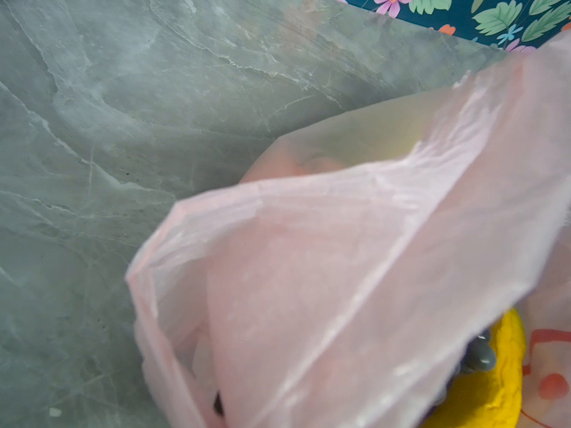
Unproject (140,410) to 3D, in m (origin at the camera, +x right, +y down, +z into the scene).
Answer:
(-0.078, 0.099, 0.122)

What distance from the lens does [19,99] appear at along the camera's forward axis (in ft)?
0.49

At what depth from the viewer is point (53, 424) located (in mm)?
106

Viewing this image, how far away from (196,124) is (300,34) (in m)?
0.18

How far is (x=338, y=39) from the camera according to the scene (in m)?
0.32

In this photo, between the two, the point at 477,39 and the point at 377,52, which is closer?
the point at 377,52

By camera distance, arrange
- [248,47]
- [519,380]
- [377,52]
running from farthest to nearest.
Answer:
[377,52] → [248,47] → [519,380]

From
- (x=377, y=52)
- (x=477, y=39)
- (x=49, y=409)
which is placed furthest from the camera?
(x=477, y=39)

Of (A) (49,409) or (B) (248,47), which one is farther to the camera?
(B) (248,47)

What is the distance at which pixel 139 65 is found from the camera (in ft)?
0.65

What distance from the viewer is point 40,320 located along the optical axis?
4.57 inches

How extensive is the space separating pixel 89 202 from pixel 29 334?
0.08m

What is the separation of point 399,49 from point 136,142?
0.36 metres

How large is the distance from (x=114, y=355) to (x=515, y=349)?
0.27m

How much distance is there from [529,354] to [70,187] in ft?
1.11

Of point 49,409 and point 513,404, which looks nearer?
point 49,409

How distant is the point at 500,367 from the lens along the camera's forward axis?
19.5 cm

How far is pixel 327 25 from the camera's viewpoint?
32.6 centimetres

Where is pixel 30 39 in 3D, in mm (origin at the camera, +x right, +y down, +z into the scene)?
(-197, -127, 167)

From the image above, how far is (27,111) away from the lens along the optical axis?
149mm

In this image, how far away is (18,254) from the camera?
121 millimetres

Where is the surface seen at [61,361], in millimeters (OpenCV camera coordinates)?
(-118, 73, 115)

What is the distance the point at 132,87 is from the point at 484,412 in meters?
0.32
